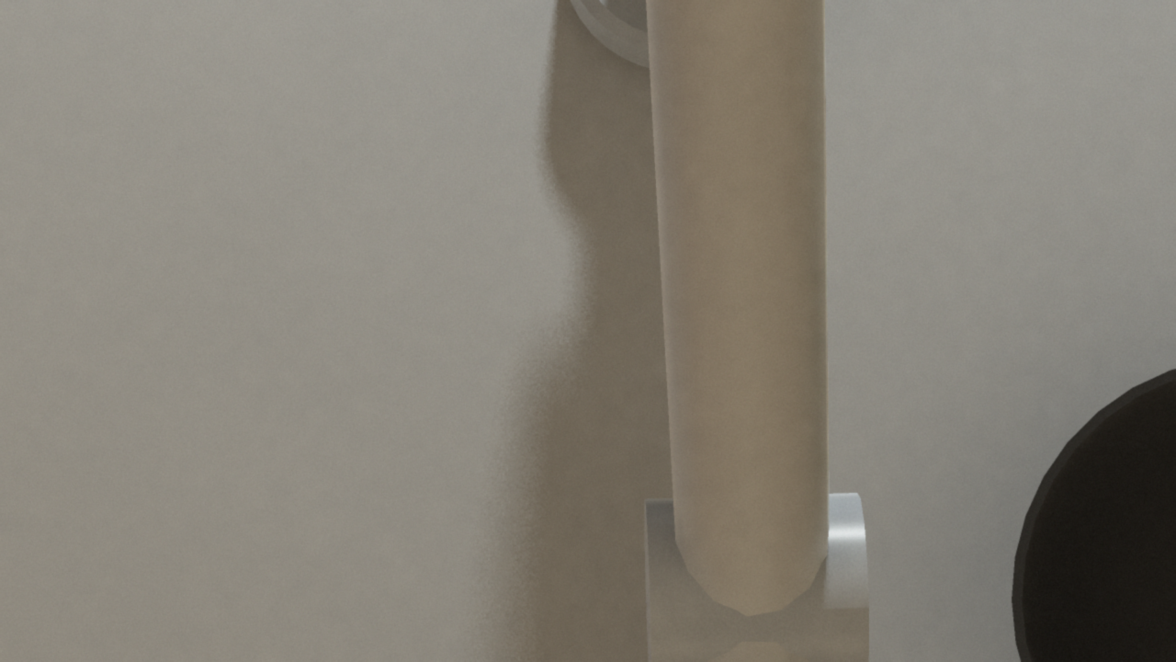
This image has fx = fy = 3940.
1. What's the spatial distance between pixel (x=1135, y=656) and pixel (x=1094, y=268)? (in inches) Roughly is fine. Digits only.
5
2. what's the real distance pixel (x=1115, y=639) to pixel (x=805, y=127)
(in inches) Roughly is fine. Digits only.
12
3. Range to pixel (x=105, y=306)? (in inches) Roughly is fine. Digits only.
47
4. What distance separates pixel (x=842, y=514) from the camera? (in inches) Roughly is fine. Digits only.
42
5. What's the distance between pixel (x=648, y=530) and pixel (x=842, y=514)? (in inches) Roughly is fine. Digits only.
2
